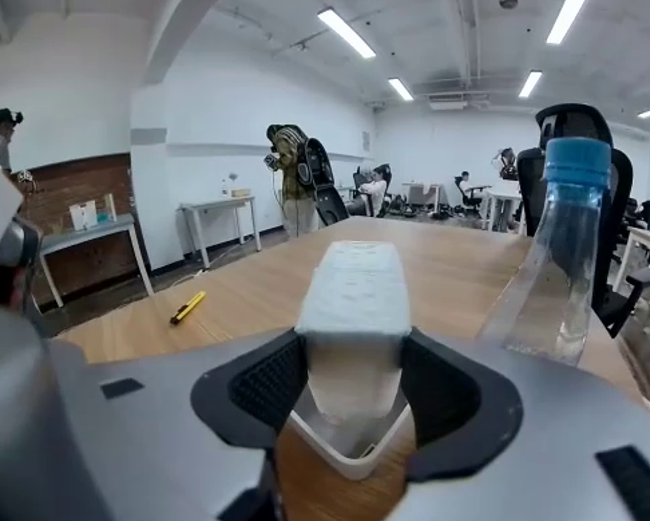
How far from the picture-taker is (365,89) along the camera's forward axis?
12.772 ft

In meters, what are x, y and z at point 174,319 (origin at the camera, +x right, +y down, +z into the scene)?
(-0.254, 0.103, 0.308)

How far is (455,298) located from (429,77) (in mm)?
5428

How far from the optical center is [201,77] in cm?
183.5

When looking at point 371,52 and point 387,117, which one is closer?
point 371,52

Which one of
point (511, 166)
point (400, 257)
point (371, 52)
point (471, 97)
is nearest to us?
point (400, 257)

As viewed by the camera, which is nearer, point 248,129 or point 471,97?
point 248,129

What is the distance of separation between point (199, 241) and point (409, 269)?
2.398 m

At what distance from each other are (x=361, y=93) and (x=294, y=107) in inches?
88.76

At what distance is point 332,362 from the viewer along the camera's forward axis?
88 mm

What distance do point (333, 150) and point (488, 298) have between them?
15.007 feet

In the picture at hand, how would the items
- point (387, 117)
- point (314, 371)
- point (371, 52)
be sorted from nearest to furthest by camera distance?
point (314, 371) < point (371, 52) < point (387, 117)

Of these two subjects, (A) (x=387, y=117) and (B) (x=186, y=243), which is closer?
(B) (x=186, y=243)

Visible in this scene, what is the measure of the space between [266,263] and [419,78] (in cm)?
542.2

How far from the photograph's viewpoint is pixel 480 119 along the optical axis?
3341 mm

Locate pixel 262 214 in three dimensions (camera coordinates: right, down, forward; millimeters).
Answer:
(-1061, -750, 3342)

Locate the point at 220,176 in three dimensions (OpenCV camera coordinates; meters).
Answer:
(-1.498, -1.134, 2.576)

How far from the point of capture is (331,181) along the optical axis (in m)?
1.729

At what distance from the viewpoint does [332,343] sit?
0.271 feet

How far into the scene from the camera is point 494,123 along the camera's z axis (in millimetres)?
3178

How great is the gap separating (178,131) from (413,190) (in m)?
4.981

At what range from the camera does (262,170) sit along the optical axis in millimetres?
3078

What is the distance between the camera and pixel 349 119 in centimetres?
421.7
